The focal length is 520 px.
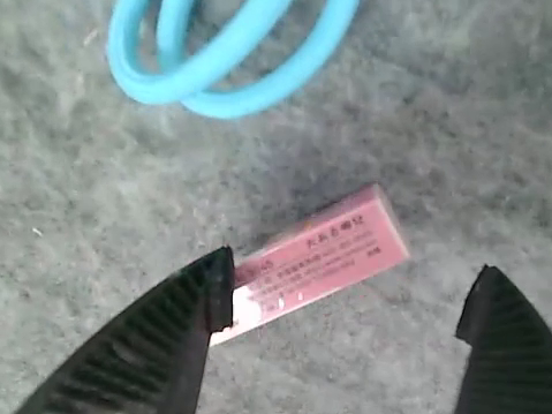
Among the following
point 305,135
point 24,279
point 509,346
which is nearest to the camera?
point 509,346

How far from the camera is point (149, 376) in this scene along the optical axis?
9.1cm

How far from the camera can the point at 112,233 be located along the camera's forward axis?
0.135 m

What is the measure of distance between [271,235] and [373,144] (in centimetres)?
3.5

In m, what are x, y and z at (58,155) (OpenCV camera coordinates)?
(-0.053, -0.013, 0.126)

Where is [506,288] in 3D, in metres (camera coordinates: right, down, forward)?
(0.051, 0.018, 0.116)

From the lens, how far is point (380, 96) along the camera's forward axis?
0.117 metres

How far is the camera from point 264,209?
0.429 feet

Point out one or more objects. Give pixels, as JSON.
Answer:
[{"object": "pink eraser", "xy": [312, 264]}]

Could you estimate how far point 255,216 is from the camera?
0.432 feet

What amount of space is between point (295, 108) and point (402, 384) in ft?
0.294

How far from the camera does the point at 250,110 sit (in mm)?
117

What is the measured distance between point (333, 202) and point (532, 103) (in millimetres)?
51

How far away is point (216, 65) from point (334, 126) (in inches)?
1.25

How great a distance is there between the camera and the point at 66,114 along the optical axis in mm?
121

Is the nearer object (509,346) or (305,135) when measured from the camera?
(509,346)

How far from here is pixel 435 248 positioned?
135mm
